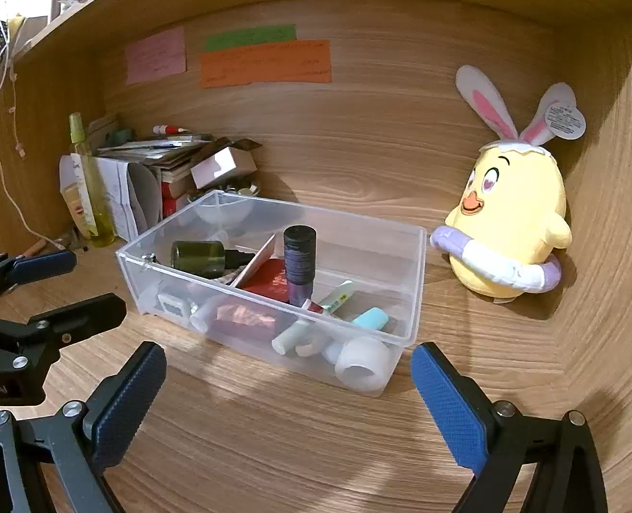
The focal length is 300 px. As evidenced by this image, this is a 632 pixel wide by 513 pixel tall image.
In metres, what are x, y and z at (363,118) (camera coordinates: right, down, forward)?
(0.068, -0.187, 0.372)

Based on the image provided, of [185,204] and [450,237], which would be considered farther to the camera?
[185,204]

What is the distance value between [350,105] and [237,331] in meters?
0.322

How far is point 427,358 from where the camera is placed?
0.100 meters

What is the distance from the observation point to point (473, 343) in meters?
0.255

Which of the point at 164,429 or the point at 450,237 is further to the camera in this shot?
the point at 450,237

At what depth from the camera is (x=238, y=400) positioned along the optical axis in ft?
0.664

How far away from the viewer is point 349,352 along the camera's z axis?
18.9cm

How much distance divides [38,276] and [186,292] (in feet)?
0.403

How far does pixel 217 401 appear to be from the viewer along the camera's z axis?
200 millimetres

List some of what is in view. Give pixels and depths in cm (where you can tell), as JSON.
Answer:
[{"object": "purple tube", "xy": [299, 262], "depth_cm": 23.4}, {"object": "white roll", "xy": [362, 358], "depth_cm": 18.9}, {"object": "red packet", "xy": [273, 281], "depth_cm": 31.2}, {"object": "clear plastic bin", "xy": [408, 281]}, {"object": "dark green bottle", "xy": [198, 257], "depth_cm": 28.6}, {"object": "wooden desk alcove", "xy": [292, 449], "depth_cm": 17.1}]

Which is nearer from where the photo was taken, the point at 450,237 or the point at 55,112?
the point at 450,237

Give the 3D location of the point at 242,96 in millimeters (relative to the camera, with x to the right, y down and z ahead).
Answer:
(-106, -244, 395)

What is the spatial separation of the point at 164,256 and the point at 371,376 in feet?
0.776

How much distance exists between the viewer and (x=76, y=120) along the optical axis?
289 mm

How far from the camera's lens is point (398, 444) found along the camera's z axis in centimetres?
17.5

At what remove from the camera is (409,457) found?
0.164m

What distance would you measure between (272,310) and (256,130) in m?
0.329
